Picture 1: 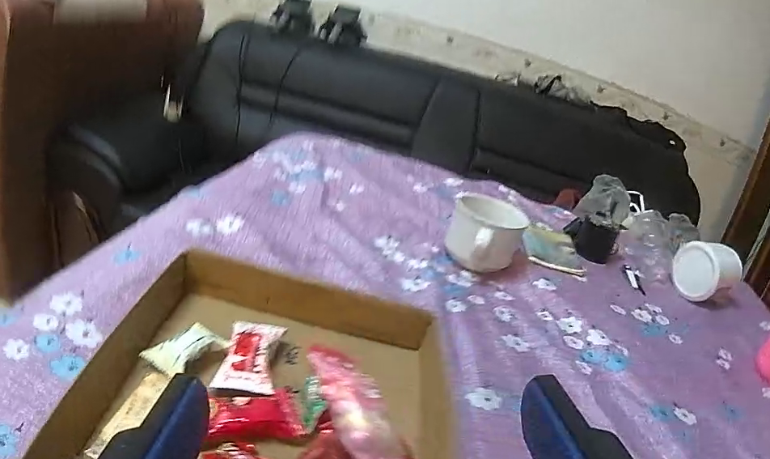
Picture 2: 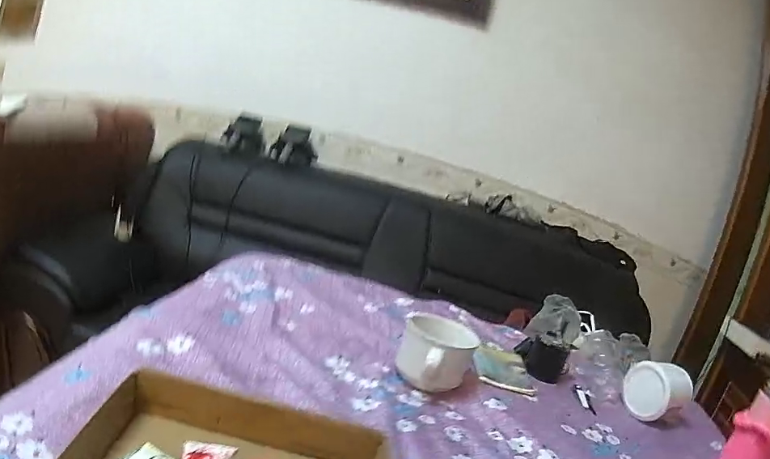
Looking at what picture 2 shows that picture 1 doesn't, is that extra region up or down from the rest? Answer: up
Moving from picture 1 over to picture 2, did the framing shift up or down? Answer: up
